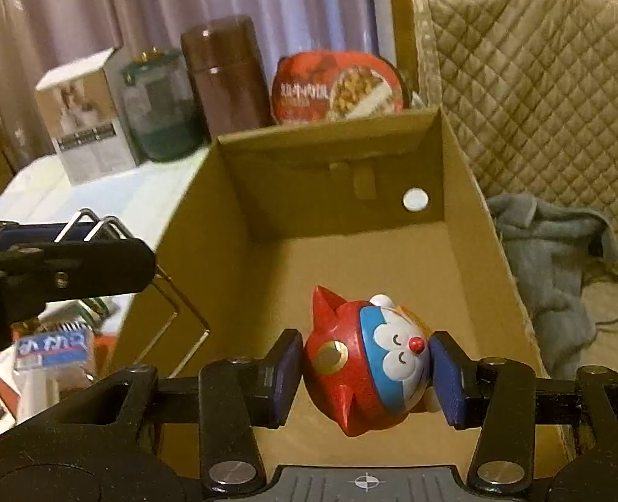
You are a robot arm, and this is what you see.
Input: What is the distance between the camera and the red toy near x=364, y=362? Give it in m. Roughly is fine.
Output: 0.12 meters
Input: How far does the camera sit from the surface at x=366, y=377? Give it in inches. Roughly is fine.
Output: 5 inches
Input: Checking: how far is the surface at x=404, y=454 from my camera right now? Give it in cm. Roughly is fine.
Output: 28 centimeters
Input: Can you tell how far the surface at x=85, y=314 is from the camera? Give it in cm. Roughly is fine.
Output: 43 centimeters
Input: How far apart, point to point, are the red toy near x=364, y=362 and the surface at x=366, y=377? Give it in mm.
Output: 4 millimeters
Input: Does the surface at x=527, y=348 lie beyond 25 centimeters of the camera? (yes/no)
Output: No
